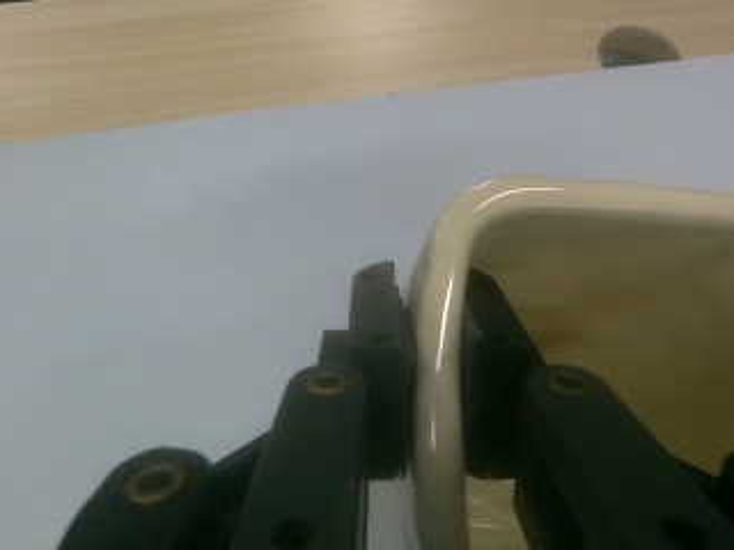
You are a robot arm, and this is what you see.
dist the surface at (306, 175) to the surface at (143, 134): 7.0 cm
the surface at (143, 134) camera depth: 20.6 cm
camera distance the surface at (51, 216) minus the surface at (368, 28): -7.4 cm
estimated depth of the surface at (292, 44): 25.6 cm
